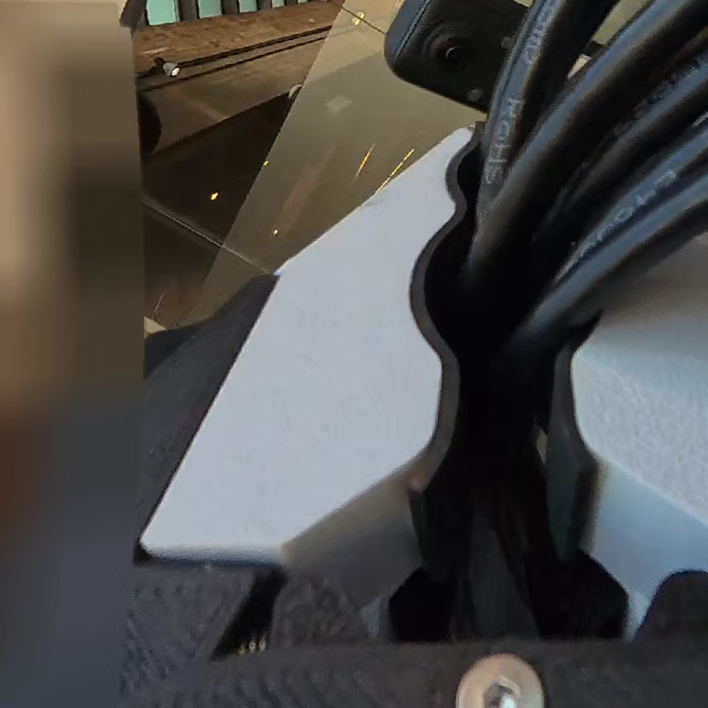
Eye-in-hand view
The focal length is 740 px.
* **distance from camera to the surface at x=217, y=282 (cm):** 293.3
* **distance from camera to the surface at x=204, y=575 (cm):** 7.2
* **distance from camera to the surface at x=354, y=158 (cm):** 240.0
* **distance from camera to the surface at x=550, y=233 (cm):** 8.6
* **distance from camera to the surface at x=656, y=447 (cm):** 7.1
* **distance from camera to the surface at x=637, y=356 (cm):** 7.9
